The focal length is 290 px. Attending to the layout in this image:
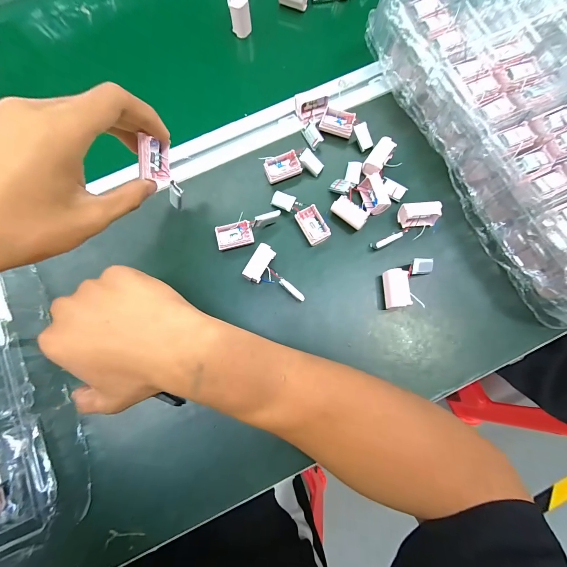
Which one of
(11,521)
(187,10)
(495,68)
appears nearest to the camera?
(11,521)

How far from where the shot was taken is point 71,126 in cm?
15.9

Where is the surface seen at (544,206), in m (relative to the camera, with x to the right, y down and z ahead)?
(0.211, -0.063, 0.238)

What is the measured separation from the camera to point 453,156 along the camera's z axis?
26.4 cm

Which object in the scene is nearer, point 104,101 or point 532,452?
point 104,101

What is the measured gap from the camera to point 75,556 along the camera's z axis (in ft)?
0.775

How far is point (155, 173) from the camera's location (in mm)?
238

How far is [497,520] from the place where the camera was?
0.189 metres

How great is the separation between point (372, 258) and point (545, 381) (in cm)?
34.5

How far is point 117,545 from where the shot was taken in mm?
239

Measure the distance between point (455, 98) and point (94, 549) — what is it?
48.8 centimetres

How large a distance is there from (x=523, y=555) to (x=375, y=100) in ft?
1.276

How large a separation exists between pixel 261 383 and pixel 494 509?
17.5cm

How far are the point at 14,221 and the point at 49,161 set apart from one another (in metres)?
0.037

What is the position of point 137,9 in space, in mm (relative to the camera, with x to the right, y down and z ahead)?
(-232, -435, 465)

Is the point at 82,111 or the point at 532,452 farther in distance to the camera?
the point at 532,452

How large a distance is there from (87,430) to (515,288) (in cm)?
40.5

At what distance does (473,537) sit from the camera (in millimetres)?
189

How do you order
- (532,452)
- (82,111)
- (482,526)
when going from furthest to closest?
1. (532,452)
2. (482,526)
3. (82,111)

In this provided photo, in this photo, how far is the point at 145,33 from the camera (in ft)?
1.650

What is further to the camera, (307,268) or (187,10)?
(187,10)

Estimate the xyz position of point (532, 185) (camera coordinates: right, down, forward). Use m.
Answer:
(0.206, -0.081, 0.243)

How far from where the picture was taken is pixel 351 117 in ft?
0.988
